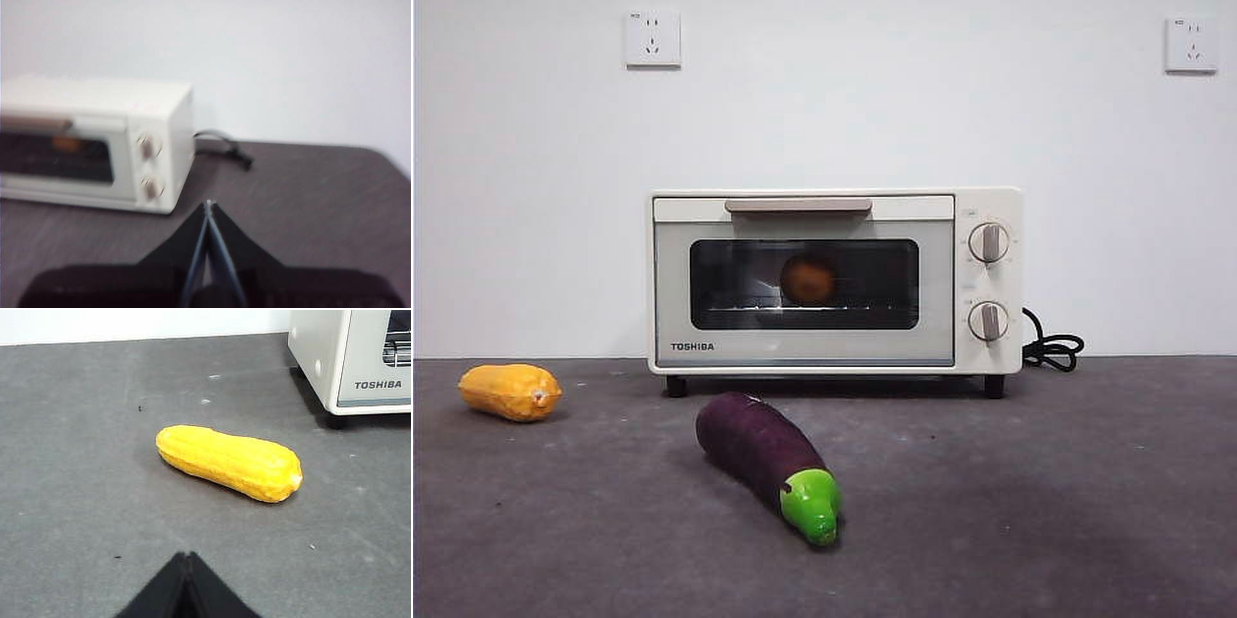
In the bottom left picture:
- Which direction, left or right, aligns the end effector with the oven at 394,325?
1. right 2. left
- 1
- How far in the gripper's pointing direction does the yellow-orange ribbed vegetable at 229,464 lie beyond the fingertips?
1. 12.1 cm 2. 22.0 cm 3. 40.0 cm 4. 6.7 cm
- 2
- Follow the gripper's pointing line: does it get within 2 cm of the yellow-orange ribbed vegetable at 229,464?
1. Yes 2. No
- 2
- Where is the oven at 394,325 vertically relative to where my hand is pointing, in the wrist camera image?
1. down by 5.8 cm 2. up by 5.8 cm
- 2
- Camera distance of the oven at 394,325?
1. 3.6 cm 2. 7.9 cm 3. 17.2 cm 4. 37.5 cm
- 4
